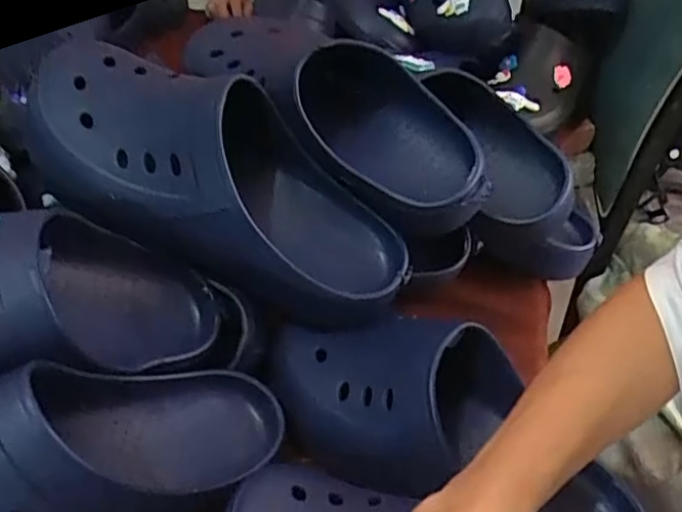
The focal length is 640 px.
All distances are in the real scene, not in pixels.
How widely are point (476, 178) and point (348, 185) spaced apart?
0.092m

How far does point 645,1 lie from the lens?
2.716 feet

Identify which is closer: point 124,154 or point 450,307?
point 124,154

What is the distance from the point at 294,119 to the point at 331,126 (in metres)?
0.028

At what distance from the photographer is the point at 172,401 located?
428mm

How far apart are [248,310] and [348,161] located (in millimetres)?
133

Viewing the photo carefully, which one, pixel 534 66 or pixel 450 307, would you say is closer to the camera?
pixel 450 307

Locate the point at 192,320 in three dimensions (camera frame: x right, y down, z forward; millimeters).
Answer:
(-110, 47, 473)

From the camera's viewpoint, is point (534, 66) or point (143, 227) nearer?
point (143, 227)

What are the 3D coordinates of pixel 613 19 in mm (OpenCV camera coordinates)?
(369, -319, 866)

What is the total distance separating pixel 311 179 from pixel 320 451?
19.6 centimetres

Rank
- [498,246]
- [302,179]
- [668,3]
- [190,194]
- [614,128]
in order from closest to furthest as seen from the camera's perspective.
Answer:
[190,194], [302,179], [498,246], [668,3], [614,128]

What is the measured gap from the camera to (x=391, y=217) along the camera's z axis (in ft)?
1.513

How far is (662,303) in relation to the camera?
35.3 cm

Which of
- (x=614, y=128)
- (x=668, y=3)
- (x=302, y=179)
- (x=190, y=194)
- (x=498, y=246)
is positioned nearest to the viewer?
(x=190, y=194)

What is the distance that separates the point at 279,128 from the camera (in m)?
0.460

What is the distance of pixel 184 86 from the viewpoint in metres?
0.448

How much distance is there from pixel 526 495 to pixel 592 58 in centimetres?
74.3

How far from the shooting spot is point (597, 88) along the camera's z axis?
0.906 m

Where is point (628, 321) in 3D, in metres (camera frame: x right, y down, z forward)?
(0.156, 0.035, 0.349)

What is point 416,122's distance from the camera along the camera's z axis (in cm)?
48.0

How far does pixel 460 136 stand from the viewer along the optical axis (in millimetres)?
471

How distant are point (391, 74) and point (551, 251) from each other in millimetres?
249
